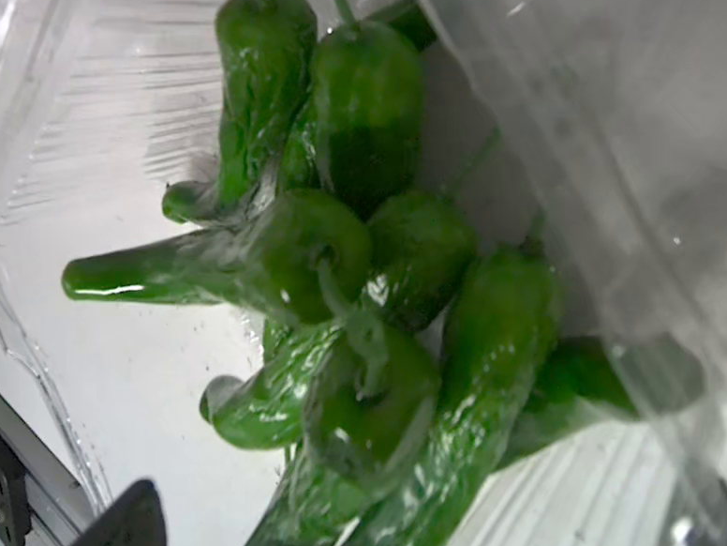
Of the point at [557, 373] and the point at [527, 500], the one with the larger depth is the point at [527, 500].
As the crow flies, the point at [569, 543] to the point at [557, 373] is 2 inches.
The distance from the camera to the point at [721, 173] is 4 inches.
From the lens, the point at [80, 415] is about 14 inches away.
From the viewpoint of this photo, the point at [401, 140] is 5 inches away.
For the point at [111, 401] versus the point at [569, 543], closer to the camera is the point at [569, 543].
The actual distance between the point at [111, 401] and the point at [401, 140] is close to 9 inches.
